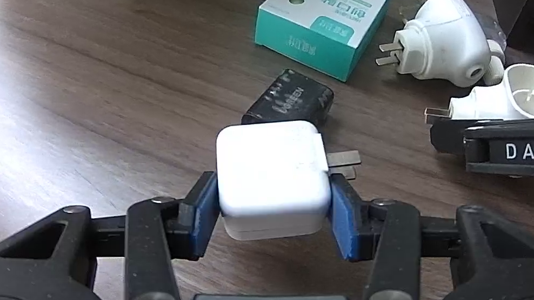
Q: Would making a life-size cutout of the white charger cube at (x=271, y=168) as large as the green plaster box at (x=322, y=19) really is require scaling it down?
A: No
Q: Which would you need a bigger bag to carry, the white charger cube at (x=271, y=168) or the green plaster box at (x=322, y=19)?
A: The green plaster box
